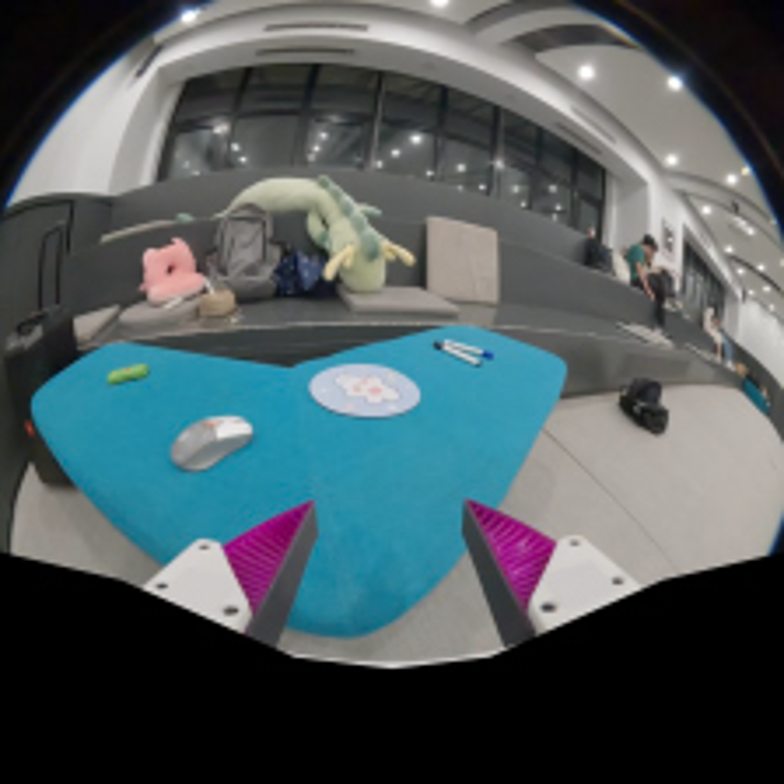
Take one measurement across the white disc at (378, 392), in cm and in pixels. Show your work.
True span ≈ 19.6 cm
Endpoints: (309, 392), (418, 392)
Span in pixels = 418 - 309 = 109 px
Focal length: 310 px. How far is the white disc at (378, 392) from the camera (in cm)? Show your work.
Distance = focal length * true span / span in pixels = 310 * 19.6 / 109 = 55.7 cm
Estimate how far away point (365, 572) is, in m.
0.242
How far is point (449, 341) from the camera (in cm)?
82.7
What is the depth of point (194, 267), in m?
1.133
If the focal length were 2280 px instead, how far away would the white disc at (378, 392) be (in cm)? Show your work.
Distance = focal length * true span / span in pixels = 2280 * 19.6 / 109 = 410.0 cm
